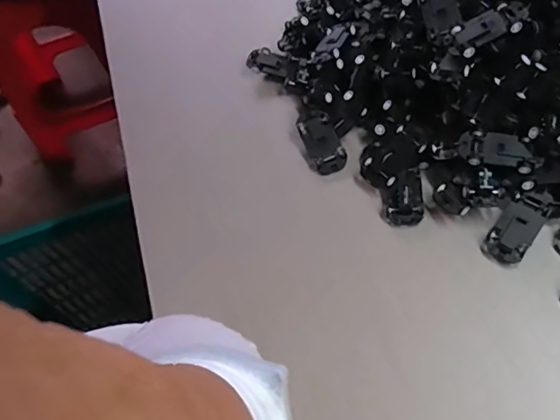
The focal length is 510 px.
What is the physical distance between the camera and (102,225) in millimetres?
950

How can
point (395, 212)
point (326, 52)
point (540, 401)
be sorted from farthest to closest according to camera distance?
point (326, 52), point (395, 212), point (540, 401)

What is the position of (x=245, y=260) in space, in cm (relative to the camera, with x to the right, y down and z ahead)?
(-2.6, 4.0, 41.6)

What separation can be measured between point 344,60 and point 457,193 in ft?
0.566

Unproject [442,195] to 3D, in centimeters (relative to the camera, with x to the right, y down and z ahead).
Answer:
(12.9, -1.2, 38.9)

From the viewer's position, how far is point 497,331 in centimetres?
34.2

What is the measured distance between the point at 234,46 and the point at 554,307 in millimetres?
429

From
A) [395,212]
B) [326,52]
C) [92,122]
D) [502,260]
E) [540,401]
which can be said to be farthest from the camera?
[92,122]

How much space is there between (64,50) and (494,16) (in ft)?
4.913

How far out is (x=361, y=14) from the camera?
49.5 centimetres

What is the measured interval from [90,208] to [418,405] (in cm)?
72.2

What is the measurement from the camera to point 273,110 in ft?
1.627

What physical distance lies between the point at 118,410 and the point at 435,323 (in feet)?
0.997

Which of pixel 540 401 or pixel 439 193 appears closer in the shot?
pixel 540 401

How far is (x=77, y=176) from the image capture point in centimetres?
161.7

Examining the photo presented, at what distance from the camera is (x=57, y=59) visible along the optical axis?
163.9 centimetres

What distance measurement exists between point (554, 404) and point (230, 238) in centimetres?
26.5

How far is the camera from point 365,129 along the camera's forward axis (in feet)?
1.510

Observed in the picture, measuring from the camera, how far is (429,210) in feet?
1.312

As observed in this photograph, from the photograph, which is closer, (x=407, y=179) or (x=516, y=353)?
(x=516, y=353)

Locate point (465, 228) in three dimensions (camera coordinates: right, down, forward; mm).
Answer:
(146, 15, 385)

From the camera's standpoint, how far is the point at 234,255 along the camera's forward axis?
42.1 cm

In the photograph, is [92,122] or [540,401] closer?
[540,401]
